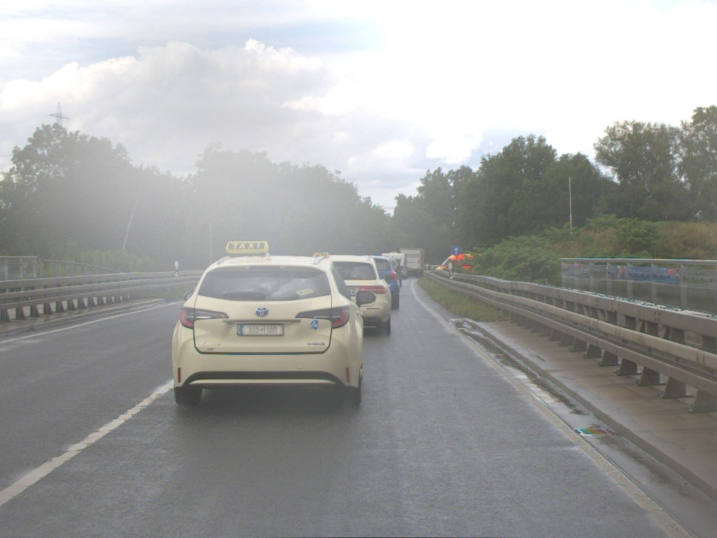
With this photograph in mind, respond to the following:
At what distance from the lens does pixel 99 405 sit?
14.7m

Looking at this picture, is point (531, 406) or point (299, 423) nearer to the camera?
point (299, 423)

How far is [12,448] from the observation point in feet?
37.8

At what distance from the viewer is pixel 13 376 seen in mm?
18142

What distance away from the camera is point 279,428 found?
13405mm

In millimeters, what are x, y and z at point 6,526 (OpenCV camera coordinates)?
(-1914, 1392, 8389)

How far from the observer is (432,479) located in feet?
33.1

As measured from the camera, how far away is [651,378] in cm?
1656

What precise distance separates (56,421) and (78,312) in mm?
21348

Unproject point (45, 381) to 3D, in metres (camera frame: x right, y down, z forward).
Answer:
(-3.55, 1.27, 17.49)

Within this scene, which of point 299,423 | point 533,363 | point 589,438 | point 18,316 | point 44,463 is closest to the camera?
point 44,463

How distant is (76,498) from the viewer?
921cm

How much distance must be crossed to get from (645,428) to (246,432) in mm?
3293

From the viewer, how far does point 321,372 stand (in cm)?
1345

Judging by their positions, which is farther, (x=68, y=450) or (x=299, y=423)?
(x=299, y=423)

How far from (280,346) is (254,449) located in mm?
1187

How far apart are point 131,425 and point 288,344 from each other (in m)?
1.52

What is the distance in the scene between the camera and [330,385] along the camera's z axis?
13.5 m

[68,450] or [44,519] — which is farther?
[68,450]

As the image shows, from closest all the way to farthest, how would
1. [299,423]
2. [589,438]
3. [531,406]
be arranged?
[589,438] → [299,423] → [531,406]

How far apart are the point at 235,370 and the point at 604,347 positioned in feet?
25.2

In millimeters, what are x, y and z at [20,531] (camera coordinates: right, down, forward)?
(-1814, 1399, 8265)

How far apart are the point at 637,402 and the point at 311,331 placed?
3.26m
